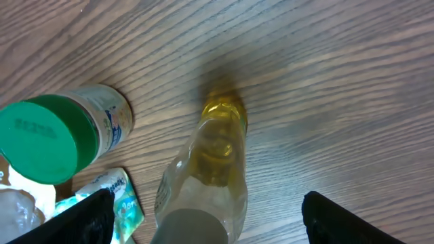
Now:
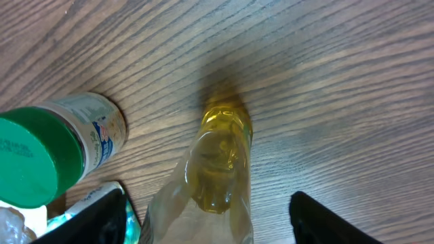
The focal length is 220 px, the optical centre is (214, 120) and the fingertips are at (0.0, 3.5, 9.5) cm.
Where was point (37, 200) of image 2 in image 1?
[57, 177]
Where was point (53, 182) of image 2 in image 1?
[73, 161]
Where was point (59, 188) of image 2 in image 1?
[77, 167]
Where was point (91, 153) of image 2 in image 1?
[104, 138]
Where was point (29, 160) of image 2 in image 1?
[53, 141]
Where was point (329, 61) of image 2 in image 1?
[316, 62]
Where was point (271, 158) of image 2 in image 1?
[263, 148]
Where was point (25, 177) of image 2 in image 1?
[48, 156]
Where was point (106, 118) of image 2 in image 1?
[116, 107]
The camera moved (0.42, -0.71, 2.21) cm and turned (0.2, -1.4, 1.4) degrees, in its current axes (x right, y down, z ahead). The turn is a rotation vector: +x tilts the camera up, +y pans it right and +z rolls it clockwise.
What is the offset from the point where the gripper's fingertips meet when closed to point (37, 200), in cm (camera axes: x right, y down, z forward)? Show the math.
In image 1: (57, 177)
Lens distortion: small
With the camera's turn undone = (57, 177) rotated by (-0.2, 1.4, -1.4) degrees = (66, 181)
Parallax in x = 66 - 37 = 29 px
Pixels from centre = 66 - 214 = -148 px
Depth = (focal length * move right - pixels from centre * move ahead) / parallax = (220 * 0.42 - (-148) * 2.21) / 29 = (92.4 - (-327.08)) / 29 = 419.48 / 29 = 14.5 cm
Right of the camera ~ -11.9 cm
Down from the camera ~ 5.3 cm
Offset = (right, down, depth) - fingertips = (-11.9, 5.3, 14.5) - (0.0, 3.5, 9.5) = (-11.9, 1.8, 5.0) cm
Would closing now pinch that exact spot? no
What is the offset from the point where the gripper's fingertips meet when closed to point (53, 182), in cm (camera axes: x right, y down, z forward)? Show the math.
In image 1: (73, 161)
Lens distortion: small
With the camera's turn undone = (73, 161) rotated by (-0.2, 1.4, -1.4) degrees = (81, 164)
Parallax in x = 81 - 53 = 28 px
Pixels from centre = 81 - 214 = -133 px
Depth = (focal length * move right - pixels from centre * move ahead) / parallax = (220 * 0.42 - (-133) * 2.21) / 28 = (92.4 - (-293.93)) / 28 = 386.33 / 28 = 13.8 cm
Right of the camera ~ -10.3 cm
Down from the camera ~ 3.9 cm
Offset = (right, down, depth) - fingertips = (-10.3, 3.9, 13.8) - (0.0, 3.5, 9.5) = (-10.3, 0.4, 4.3) cm
Would closing now pinch that exact spot? no
